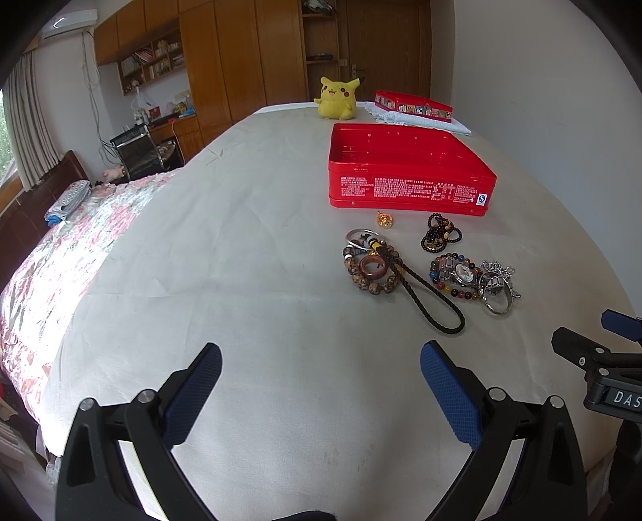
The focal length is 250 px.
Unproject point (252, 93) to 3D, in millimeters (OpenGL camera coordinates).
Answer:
(-621, 1617, -1718)

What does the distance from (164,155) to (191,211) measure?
221.3 cm

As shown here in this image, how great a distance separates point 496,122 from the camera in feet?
3.622

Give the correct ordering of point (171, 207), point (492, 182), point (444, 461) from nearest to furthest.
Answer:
1. point (444, 461)
2. point (492, 182)
3. point (171, 207)

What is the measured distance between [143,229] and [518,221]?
0.640 m

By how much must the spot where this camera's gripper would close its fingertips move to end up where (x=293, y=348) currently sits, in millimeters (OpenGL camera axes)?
(-23, -28, -64)

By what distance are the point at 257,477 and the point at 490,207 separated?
46.4 cm

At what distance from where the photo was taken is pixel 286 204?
346 mm

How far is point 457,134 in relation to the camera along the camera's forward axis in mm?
654

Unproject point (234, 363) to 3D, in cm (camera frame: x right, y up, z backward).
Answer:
(-7.2, -7.6, -18.7)

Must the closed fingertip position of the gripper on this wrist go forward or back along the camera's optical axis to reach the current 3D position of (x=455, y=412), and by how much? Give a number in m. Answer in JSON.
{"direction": "back", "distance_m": 0.064}

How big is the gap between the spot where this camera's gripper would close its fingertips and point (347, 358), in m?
0.068

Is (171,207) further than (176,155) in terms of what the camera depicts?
No

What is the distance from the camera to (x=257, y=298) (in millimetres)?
232

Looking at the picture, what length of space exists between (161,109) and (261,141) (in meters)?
2.972

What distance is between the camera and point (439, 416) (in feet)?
0.478

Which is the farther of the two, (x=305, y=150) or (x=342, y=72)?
(x=342, y=72)

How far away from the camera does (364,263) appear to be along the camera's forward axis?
0.250m

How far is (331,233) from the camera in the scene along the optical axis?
0.963 ft

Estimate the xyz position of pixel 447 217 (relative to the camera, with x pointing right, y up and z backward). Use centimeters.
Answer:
(17.9, 7.9, -31.2)

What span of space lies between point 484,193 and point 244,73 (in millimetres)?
2273

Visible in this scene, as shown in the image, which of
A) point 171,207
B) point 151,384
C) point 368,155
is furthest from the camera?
point 368,155

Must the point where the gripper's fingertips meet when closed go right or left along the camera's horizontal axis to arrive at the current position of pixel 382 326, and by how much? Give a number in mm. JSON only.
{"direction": "right", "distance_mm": 53}

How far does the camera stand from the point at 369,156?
0.459m

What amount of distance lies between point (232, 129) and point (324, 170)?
56.0cm

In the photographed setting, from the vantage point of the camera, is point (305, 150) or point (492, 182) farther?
point (305, 150)

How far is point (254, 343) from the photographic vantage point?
0.199 metres
